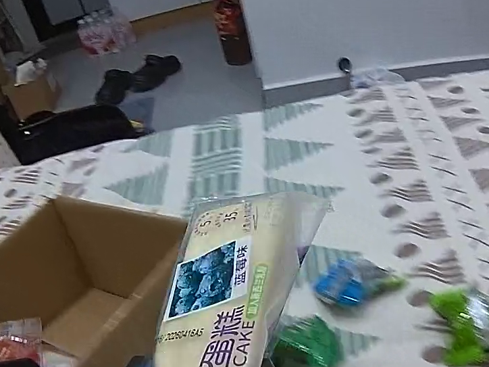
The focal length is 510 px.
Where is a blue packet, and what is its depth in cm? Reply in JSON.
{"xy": [347, 282], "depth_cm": 32.6}
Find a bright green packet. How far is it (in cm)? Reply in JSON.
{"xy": [469, 329], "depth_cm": 27.5}
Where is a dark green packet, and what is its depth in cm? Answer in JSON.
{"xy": [306, 346], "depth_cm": 29.4}
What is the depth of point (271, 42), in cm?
144.3
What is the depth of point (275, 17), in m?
1.38
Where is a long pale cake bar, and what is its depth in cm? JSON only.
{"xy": [222, 336], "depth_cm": 13.6}
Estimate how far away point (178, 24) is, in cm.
251.7
